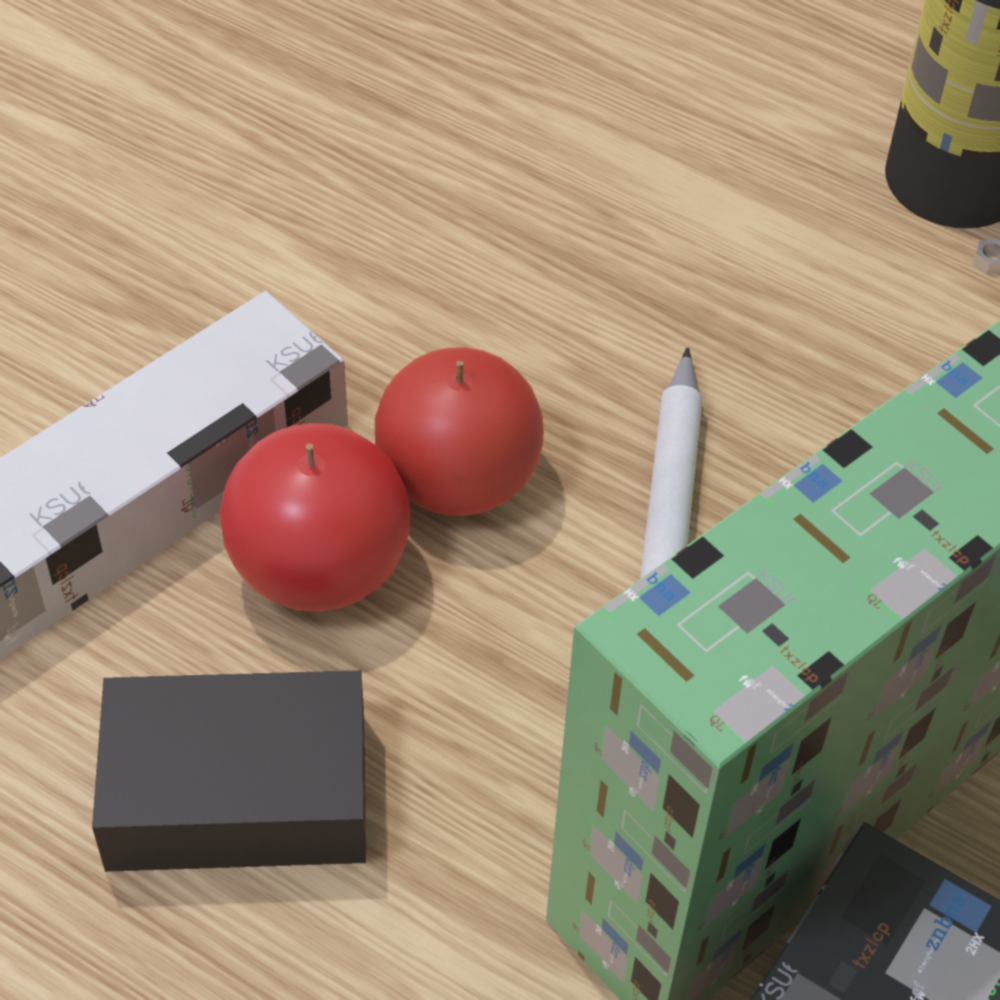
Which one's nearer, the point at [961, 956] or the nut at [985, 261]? the point at [961, 956]
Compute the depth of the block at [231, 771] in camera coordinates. 669 mm
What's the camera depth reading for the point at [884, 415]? 575 mm
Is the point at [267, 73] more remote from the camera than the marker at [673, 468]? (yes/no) yes
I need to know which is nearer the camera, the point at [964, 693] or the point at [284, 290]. the point at [964, 693]
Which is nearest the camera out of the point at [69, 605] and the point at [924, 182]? the point at [69, 605]
